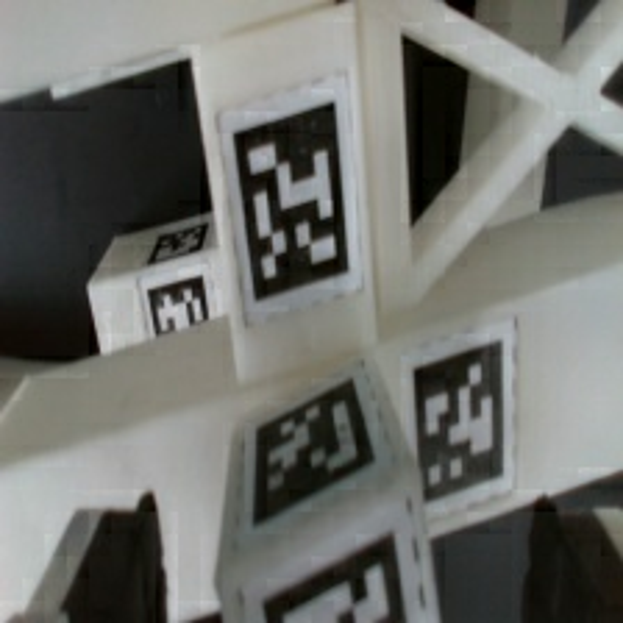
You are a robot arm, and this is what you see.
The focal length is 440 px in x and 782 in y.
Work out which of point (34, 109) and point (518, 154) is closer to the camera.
point (518, 154)
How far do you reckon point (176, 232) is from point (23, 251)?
6.4 centimetres
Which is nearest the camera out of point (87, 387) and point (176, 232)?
point (87, 387)
